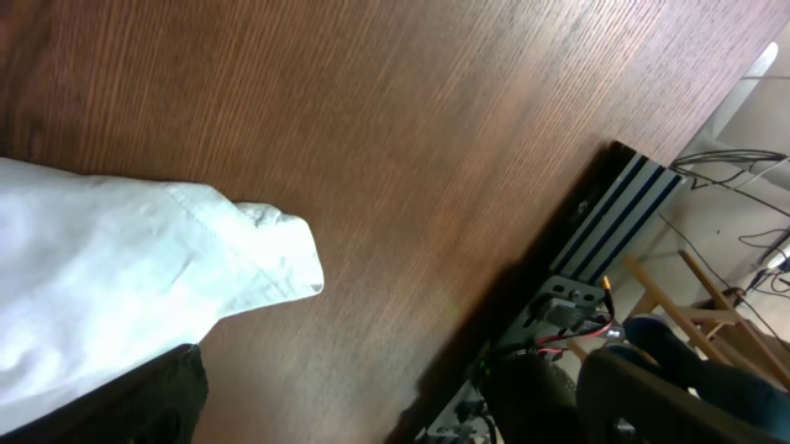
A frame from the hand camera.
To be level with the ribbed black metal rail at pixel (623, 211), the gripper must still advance 20cm.
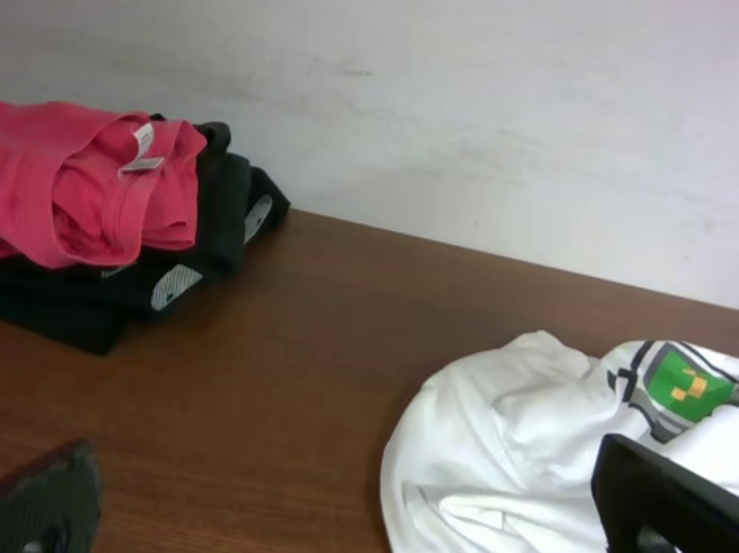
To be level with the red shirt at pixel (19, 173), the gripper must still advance 25cm.
